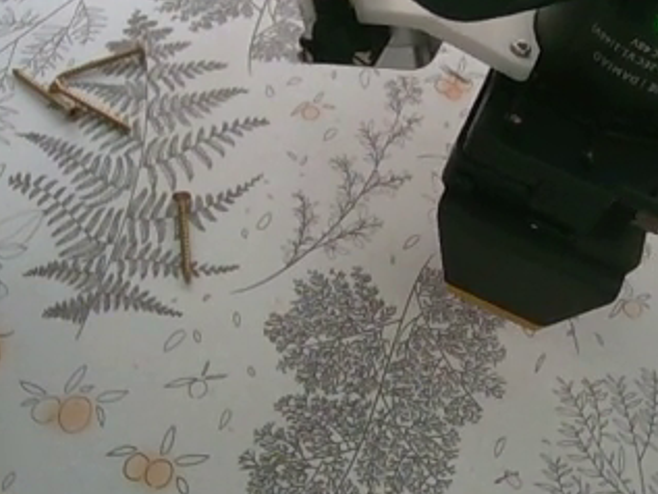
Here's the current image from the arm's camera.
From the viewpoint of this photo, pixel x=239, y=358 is 30 cm away.
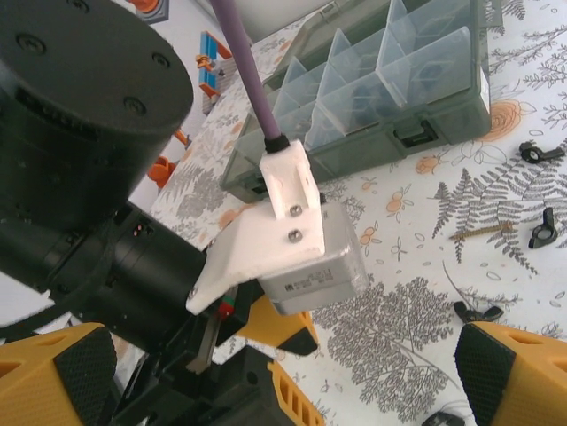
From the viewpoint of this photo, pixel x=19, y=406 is 6 cm away.
